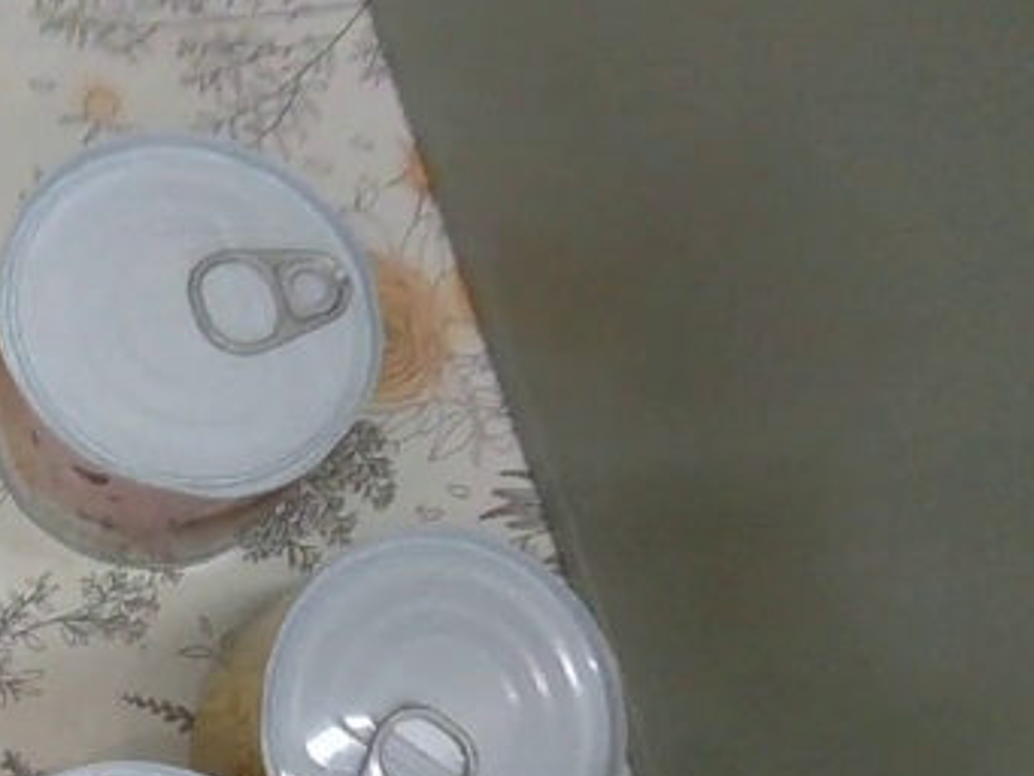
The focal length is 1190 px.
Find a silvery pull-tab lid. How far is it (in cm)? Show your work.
Pixel: (298, 292)
Edge pixels: (192, 301), (347, 301)
Size in pixels = 347 - 192 = 155 px
Real size ≈ 3.1 cm
Depth = focal length * real size / size in pixels = 1190 * 3.1 / 155 = 23.8 cm
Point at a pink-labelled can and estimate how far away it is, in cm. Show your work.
Pixel: (189, 310)
Edge pixels: (174, 562), (199, 141)
Size in pixels = sqrt((199 - 174)^2 + (562 - 141)^2) = 422 px
Real size ≈ 8.8 cm
Depth = focal length * real size / size in pixels = 1190 * 8.8 / 422 = 24.8 cm
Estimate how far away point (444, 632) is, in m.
0.23
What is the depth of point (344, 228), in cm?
24.1
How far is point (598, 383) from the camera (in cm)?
27.1
